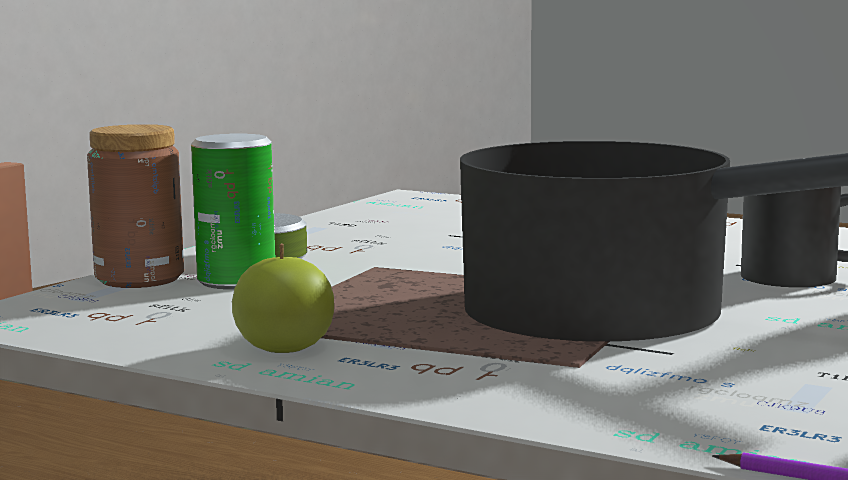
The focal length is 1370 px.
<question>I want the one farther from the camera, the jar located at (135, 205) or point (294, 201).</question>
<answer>point (294, 201)</answer>
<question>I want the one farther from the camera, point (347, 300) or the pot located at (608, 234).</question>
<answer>point (347, 300)</answer>
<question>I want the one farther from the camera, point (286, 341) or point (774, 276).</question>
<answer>point (774, 276)</answer>
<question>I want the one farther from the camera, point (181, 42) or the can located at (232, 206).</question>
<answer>point (181, 42)</answer>
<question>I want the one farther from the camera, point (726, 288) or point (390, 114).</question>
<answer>point (390, 114)</answer>
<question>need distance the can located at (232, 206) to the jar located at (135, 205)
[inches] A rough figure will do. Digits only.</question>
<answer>3</answer>
